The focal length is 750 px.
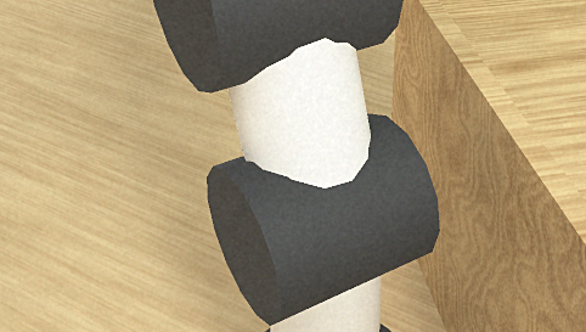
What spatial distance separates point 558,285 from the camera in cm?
28.4

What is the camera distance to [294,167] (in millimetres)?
293

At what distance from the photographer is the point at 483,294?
1.232 feet

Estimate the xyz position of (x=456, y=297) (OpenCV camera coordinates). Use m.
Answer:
(0.094, 0.076, 0.423)

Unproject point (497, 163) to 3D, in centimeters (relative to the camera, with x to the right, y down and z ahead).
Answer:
(9.3, -0.1, 33.2)

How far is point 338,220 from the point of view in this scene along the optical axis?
29.4cm

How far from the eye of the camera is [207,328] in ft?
1.535

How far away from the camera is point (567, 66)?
0.359 m

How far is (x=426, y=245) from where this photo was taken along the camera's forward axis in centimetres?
32.0

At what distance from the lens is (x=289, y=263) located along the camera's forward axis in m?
0.286

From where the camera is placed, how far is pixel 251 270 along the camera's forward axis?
315 millimetres

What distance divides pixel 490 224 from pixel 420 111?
117 mm

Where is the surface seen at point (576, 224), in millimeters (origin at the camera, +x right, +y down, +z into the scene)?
(105, 22, 266)
